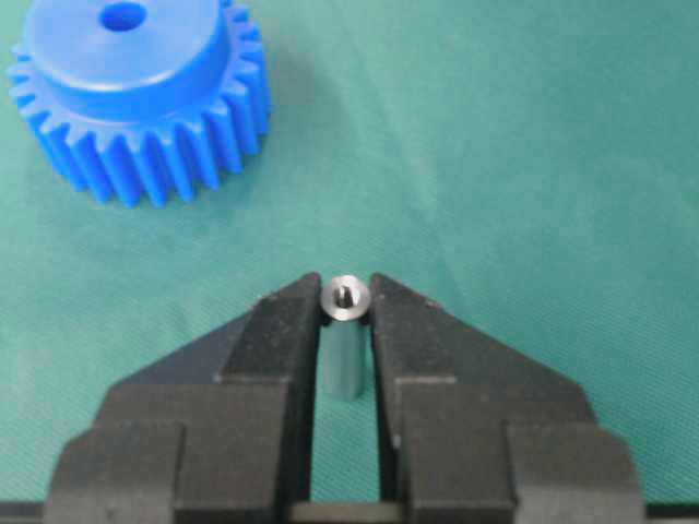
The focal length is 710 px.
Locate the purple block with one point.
I don't see the purple block anywhere in the frame.

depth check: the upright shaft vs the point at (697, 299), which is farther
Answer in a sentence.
Given the upright shaft and the point at (697, 299), the farther one from the lens is the point at (697, 299).

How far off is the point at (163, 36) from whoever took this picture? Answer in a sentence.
From where the picture was taken, the point at (163, 36) is about 8.2in away.

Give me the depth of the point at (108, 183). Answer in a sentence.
The distance from the camera to the point at (108, 183) comes out to 8.9in.

